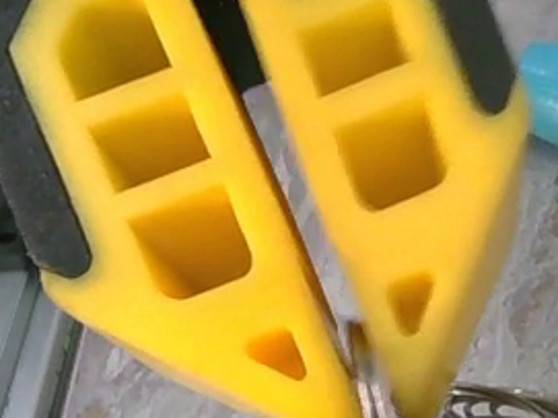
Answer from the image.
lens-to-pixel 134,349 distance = 8.9 centimeters
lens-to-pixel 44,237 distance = 8.8 centimeters
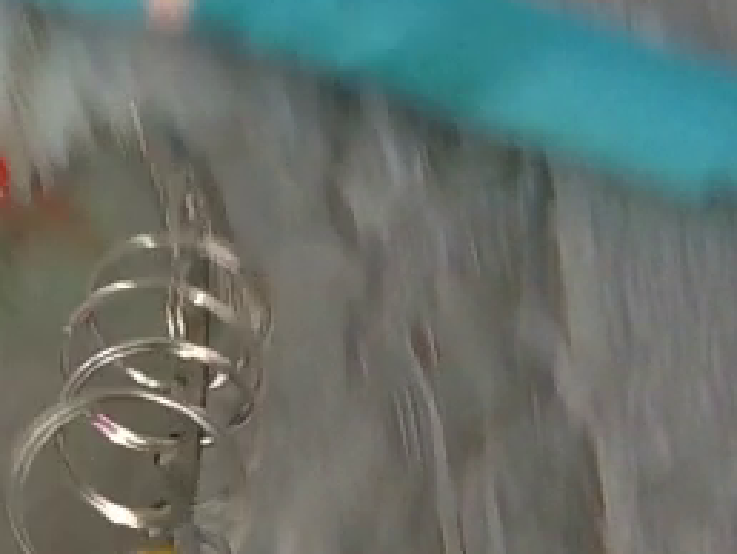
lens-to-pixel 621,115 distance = 26.9 centimeters
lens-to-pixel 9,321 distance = 23.5 centimeters
